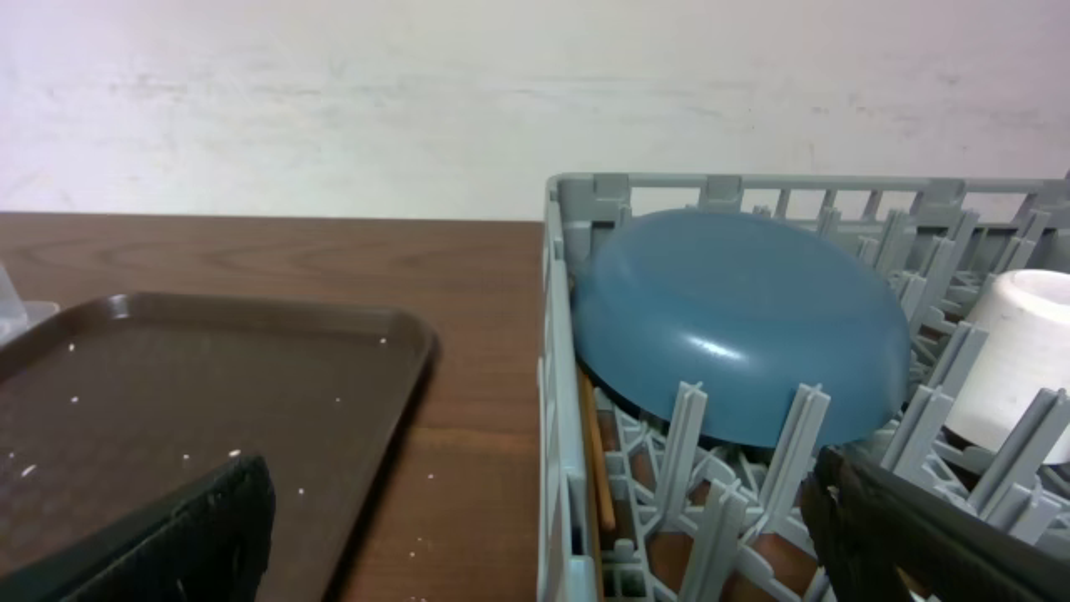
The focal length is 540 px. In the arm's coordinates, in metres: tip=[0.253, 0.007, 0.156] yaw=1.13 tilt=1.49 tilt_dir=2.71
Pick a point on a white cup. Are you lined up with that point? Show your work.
White cup: at (1024, 308)
Spot straight below the gripper: below the picture
Gap right in the picture ≈ 0.245 m
Gap up in the picture ≈ 0.171 m
Picture right, in the arm's axes = (cos(yaw), sin(yaw)) = (cos(1.13), sin(1.13)) = (0.427, 0.904)
Picture up, in the arm's axes = (-sin(yaw), cos(yaw)) = (-0.904, 0.427)
Move = gap right × picture right + gap up × picture up = 0.245 × (0.427, 0.904) + 0.171 × (-0.904, 0.427) = (-0.050, 0.294) m
Goal = tip + move = (0.253, 0.007) + (-0.050, 0.294) = (0.203, 0.301) m
Length of the move = √((-0.050)² + 0.294²) = 0.298 m
Lined up (within 0.02 m)? 0.298 ≥ 0.02, so no
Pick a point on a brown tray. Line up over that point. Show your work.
Brown tray: at (157, 383)
Spot straight below the gripper: below the picture
Gap right in the picture ≈ -0.257 m
Gap up in the picture ≈ 0.221 m
Picture right, in the arm's axes = (cos(yaw), sin(yaw)) = (cos(1.13), sin(1.13)) = (0.427, 0.904)
Picture up, in the arm's axes = (-sin(yaw), cos(yaw)) = (-0.904, 0.427)
Move = gap right × picture right + gap up × picture up = -0.257 × (0.427, 0.904) + 0.221 × (-0.904, 0.427) = (-0.310, -0.138) m
Goal = tip + move = (0.253, 0.007) + (-0.310, -0.138) = (-0.057, -0.131) m
Length of the move = √((-0.310)² + (-0.138)²) = 0.339 m
Already lined up (within 0.02 m)? 0.339 ≥ 0.02, so no
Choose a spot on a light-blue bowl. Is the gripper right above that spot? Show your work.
Light-blue bowl: at (726, 301)
Spot straight below the gripper: below the picture
Gap right in the picture ≈ 0.098 m
Gap up in the picture ≈ 0.177 m
Picture right, in the arm's axes = (cos(yaw), sin(yaw)) = (cos(1.13), sin(1.13)) = (0.427, 0.904)
Picture up, in the arm's axes = (-sin(yaw), cos(yaw)) = (-0.904, 0.427)
Move = gap right × picture right + gap up × picture up = 0.098 × (0.427, 0.904) + 0.177 × (-0.904, 0.427) = (-0.118, 0.164) m
Goal = tip + move = (0.253, 0.007) + (-0.118, 0.164) = (0.135, 0.171) m
Length of the move = √((-0.118)² + 0.164²) = 0.202 m
Lined up (within 0.02 m)? 0.202 ≥ 0.02, so no
